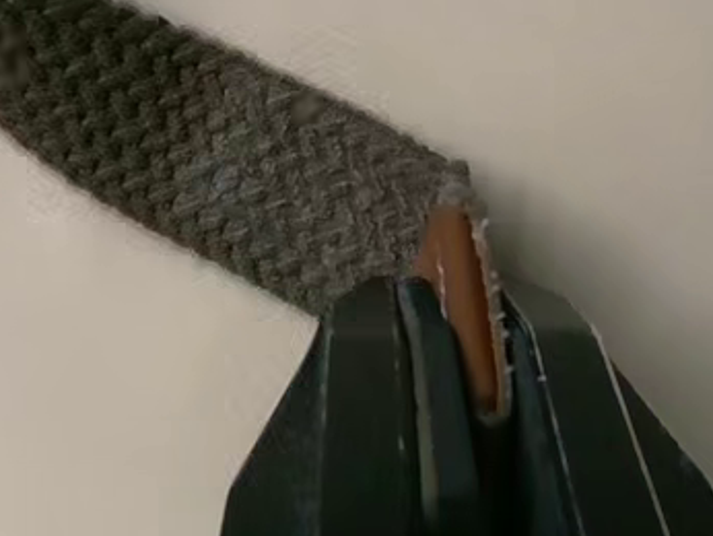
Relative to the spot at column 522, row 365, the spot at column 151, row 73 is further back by 0.040 meters.
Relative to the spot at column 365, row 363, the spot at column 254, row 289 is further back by 0.044 meters.
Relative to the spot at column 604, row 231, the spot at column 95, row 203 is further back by 0.022 meters.
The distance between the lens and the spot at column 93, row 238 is 0.127 meters.
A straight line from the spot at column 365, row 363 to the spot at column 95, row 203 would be 0.072 meters long.
